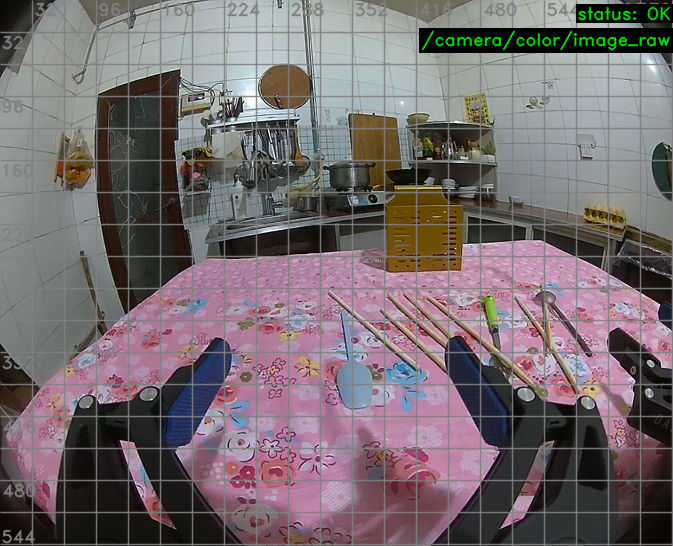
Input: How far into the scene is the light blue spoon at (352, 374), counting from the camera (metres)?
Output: Roughly 0.231 m.
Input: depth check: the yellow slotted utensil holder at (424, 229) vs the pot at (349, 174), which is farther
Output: I'd go with the pot.
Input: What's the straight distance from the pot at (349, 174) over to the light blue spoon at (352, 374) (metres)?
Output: It's about 1.354 m.
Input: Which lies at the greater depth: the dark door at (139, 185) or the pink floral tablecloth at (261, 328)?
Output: The dark door is farther.
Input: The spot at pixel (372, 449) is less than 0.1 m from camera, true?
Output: no
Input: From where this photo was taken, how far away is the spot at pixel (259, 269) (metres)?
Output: It's roughly 0.584 m from the lens.
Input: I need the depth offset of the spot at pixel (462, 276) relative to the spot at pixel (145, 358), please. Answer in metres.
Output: 0.187 m.
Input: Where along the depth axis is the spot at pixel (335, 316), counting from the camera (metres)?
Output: 0.353 m.
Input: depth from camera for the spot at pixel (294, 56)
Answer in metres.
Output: Depth: 1.387 m.
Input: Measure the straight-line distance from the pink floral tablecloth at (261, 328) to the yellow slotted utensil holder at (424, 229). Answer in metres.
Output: Estimated: 0.336 m.
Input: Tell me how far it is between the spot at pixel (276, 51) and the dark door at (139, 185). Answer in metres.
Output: It's about 1.316 m.
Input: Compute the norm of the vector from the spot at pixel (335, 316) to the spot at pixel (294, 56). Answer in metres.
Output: Best guess: 1.913 m.
